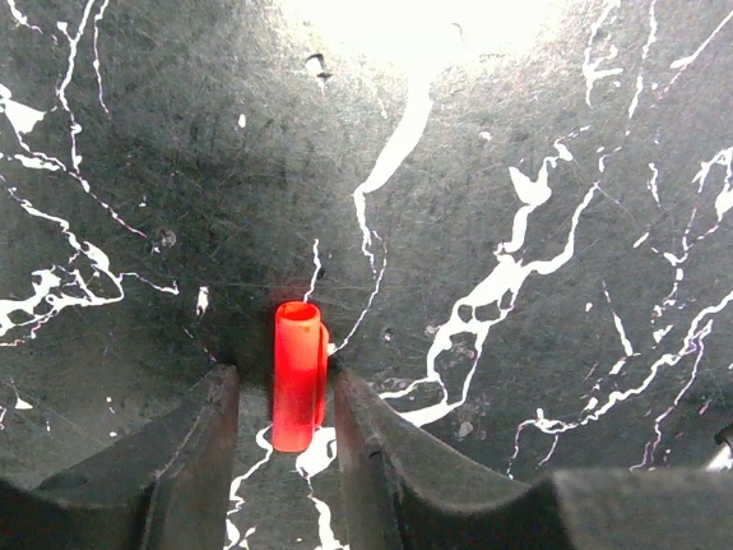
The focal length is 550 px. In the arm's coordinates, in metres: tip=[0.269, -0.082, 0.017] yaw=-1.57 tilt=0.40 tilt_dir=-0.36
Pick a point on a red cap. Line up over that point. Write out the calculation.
Red cap: pixel (300, 375)
Where the gripper would land: (283, 377)
Gap right in the picture ≈ 0.003 m
Gap up in the picture ≈ 0.007 m
Picture right, in the arm's axes = (cos(yaw), sin(yaw)) = (cos(-1.57), sin(-1.57)) = (0.001, -1.000)
Picture up, in the arm's axes = (-sin(yaw), cos(yaw)) = (1.000, 0.001)
Move = gap right * picture right + gap up * picture up = 0.003 * (0.001, -1.000) + 0.007 * (1.000, 0.001) = (0.007, -0.003) m
New position = tip + move = (0.269, -0.082) + (0.007, -0.003) = (0.276, -0.085) m
Distance to move = sqrt(0.007^2 + (-0.003)^2) = 0.008 m
Lined up already (within 0.02 m)? 0.008 < 0.02, so yes
